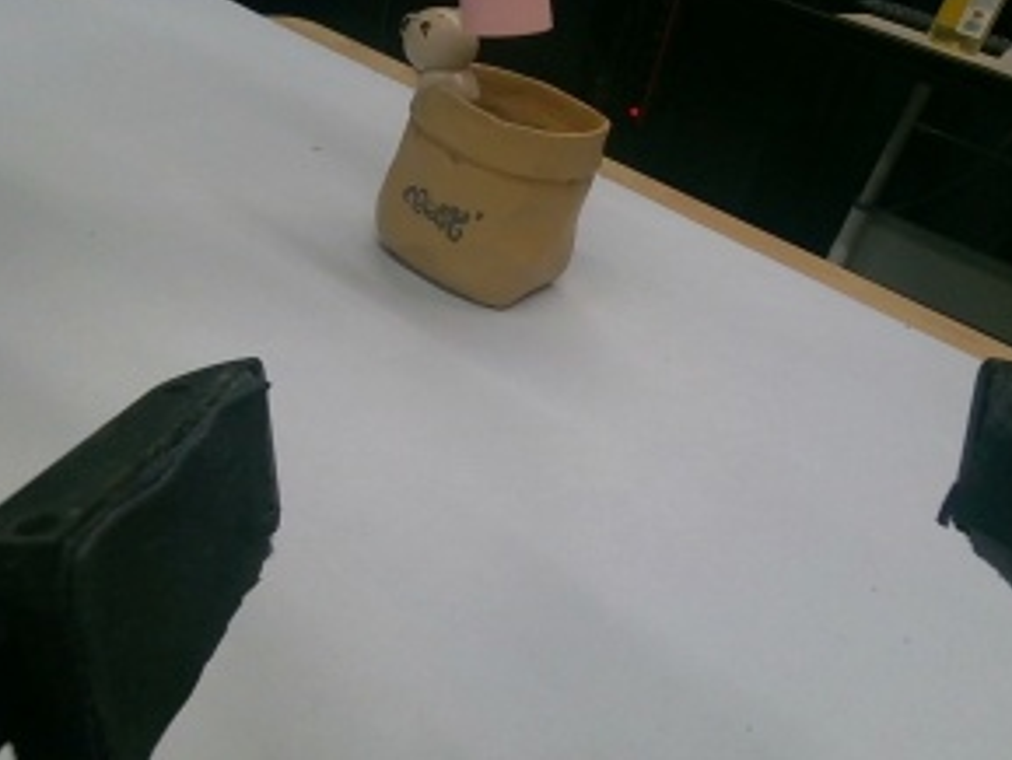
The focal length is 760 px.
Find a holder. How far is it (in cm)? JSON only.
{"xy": [488, 208], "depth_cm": 28.8}
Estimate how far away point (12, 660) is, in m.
0.06
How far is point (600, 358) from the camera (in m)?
0.30
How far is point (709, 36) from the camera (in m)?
1.71
